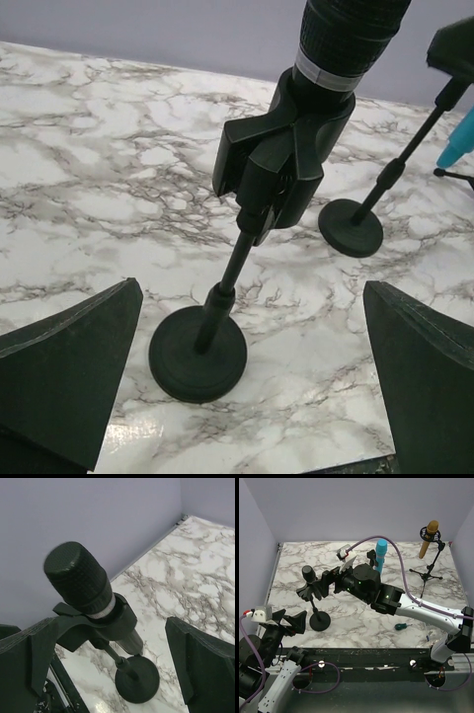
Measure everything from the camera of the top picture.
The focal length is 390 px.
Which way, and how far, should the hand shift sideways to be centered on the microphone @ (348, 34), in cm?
Right 4.0 centimeters.

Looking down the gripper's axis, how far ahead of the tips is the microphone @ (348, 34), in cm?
9.7 centimeters.

